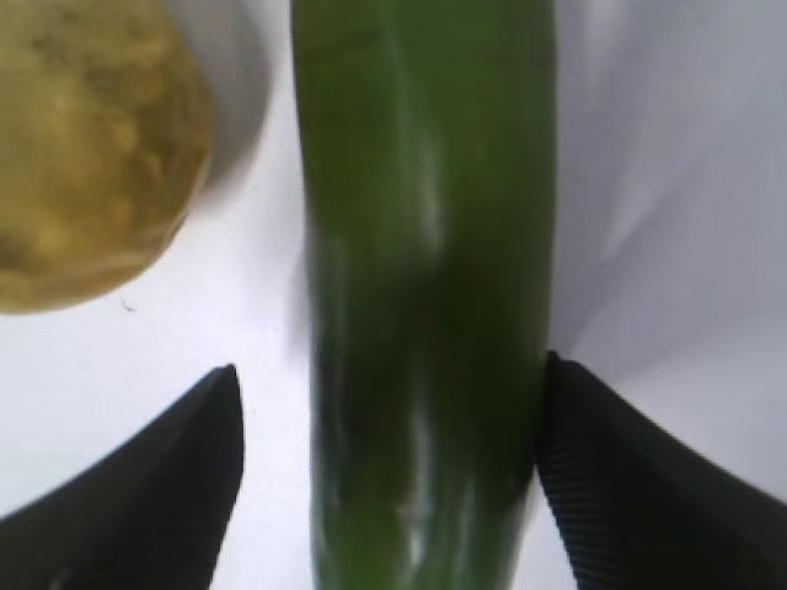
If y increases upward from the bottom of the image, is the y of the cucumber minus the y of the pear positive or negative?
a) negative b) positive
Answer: a)
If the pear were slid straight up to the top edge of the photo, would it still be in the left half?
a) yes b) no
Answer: a)
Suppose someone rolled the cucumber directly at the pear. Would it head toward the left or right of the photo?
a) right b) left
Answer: b)
